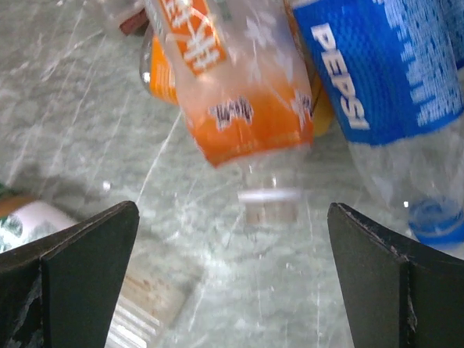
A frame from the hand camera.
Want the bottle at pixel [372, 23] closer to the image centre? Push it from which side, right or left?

right

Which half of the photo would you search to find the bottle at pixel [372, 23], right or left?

right

